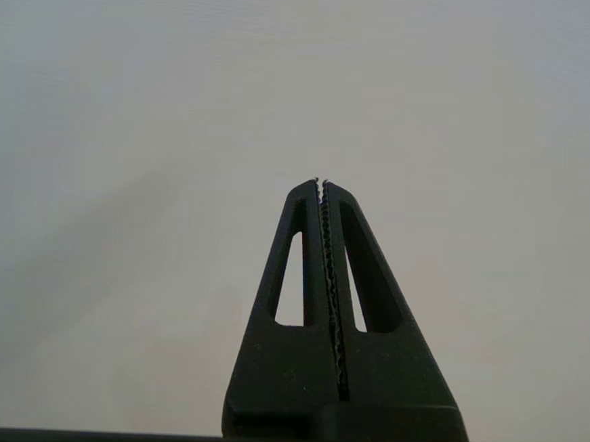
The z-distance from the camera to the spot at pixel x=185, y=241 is 23.7 centimeters.
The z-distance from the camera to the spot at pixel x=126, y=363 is 32.4 centimeters.
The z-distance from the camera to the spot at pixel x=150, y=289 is 26.5 centimeters.
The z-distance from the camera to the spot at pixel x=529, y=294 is 25.9 centimeters.
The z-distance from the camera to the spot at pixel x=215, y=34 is 16.4 centimeters.
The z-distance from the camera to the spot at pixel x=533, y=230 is 22.7 centimeters.
